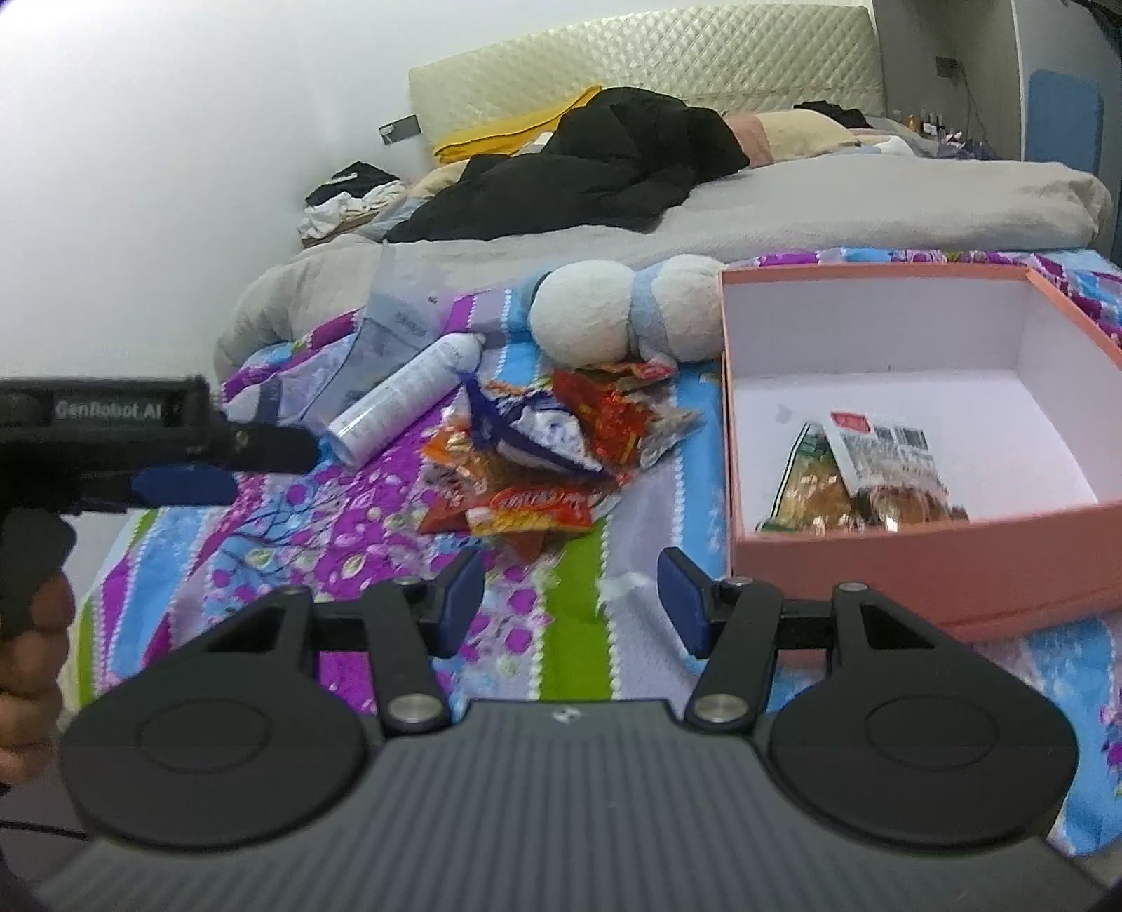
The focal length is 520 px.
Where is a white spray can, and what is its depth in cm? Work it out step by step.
Position in the image: (407, 400)
Opposite edges: (391, 374), (423, 414)
Size in pixels = sqrt((423 - 391)^2 + (414 - 374)^2) = 51 px
True size: about 5.7 cm
Depth = focal length * true size / size in pixels = 520 * 5.7 / 51 = 58.1 cm
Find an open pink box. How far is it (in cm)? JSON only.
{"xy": [877, 555], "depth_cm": 19.5}
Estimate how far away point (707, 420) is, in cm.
44.6
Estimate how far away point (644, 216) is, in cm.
76.4
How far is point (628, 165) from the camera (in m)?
0.861
